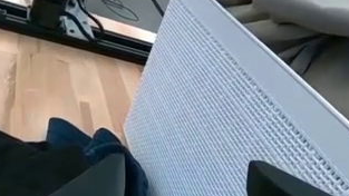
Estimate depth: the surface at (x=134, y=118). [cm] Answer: It's 45.0 centimetres away.
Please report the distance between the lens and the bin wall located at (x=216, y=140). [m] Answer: That's 0.300 metres.
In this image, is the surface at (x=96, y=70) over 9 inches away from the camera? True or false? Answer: true
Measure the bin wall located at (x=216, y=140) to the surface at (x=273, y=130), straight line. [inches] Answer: I'd say 2.5 inches.
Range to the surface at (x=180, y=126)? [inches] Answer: I'd estimate 13.8 inches.
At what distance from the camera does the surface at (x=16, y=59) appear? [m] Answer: Roughly 0.515 metres from the viewpoint.
